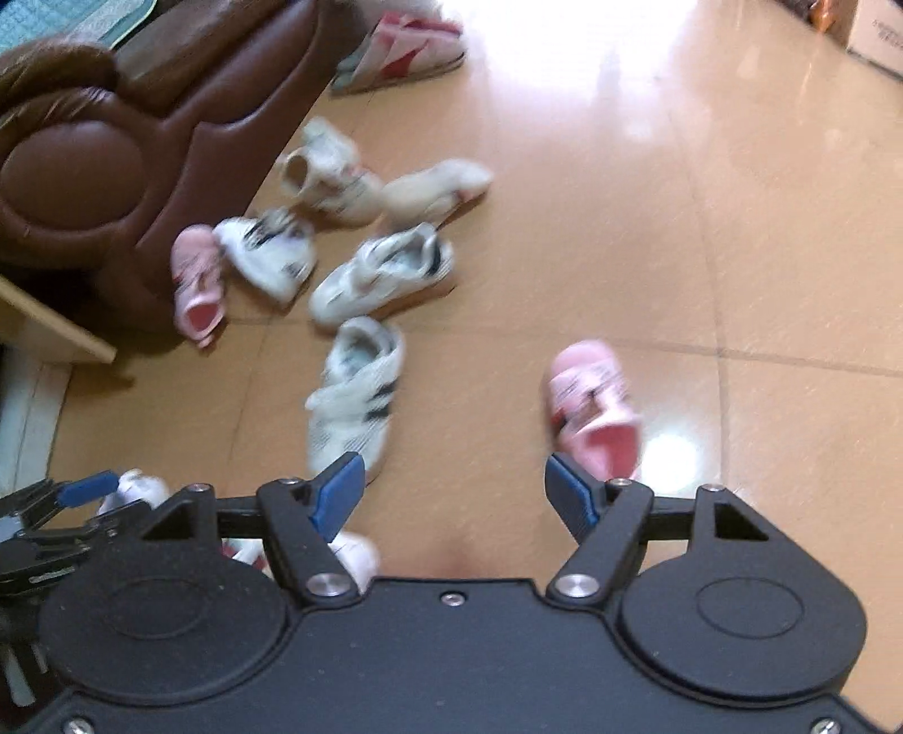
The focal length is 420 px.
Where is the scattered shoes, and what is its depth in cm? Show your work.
Location: (353, 390)
Endpoints: (314, 390), (390, 406)
Size in the image = sqrt((390 - 314)^2 + (406 - 390)^2) = 78 px
Actual size ≈ 7.0 cm
Depth = focal length * actual size / size in the image = 420 * 7.0 / 78 = 37.7 cm
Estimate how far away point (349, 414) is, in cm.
35.0
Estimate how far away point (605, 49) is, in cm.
55.9
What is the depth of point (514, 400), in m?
0.373
